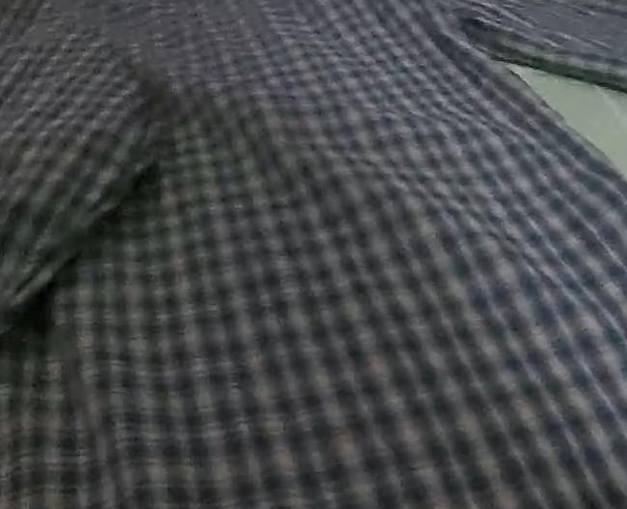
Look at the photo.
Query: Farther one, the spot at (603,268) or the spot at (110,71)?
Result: spot at (110,71)
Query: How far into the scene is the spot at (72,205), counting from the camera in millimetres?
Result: 248
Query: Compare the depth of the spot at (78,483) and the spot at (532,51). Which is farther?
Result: spot at (532,51)
